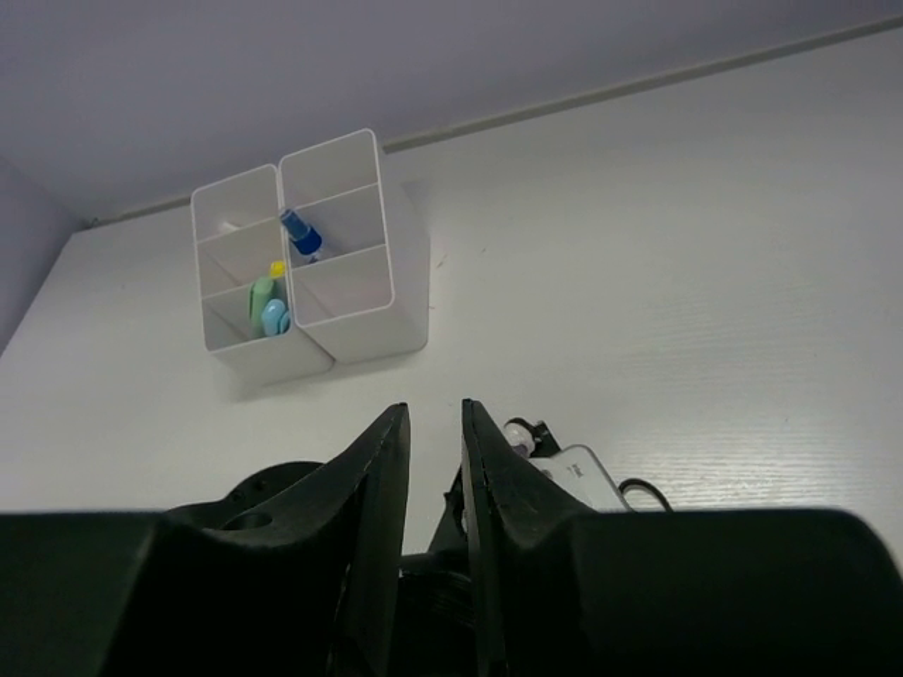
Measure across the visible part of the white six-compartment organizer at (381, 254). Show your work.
Real span ≈ 18.9 cm
Opposite edges: (285, 157), (333, 361)
Span in the image = √((333 - 285)² + (361 - 157)²) = 210 px
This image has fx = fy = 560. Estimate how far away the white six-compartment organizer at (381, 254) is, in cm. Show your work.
Distance from the camera = focal length · real span / span in the image = 560 · 18.9 / 210 = 50.4 cm
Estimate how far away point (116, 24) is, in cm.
60.6
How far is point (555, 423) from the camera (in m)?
0.422
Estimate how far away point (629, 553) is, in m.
0.032
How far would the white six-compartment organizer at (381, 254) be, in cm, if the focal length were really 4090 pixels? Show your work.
Distance from the camera = focal length · real span / span in the image = 4090 · 18.9 / 210 = 368.1 cm
